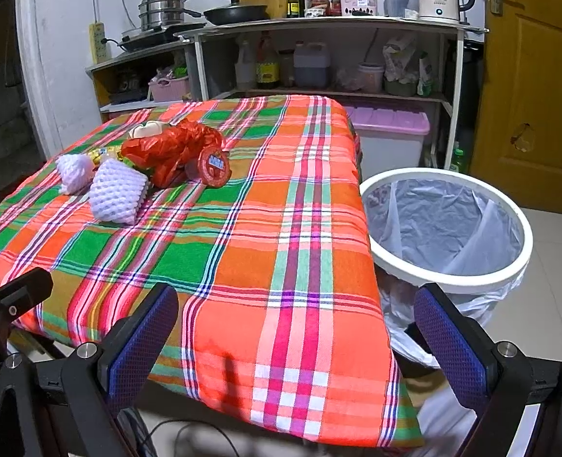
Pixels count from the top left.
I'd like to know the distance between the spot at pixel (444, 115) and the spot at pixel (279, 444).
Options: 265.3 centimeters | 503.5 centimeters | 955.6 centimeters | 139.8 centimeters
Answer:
139.8 centimeters
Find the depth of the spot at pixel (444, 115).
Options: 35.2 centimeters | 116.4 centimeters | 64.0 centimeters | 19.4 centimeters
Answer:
116.4 centimeters
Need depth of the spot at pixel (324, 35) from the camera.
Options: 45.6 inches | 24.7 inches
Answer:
45.6 inches
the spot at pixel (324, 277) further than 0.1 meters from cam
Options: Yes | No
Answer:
Yes
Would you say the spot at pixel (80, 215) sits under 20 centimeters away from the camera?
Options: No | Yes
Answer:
No
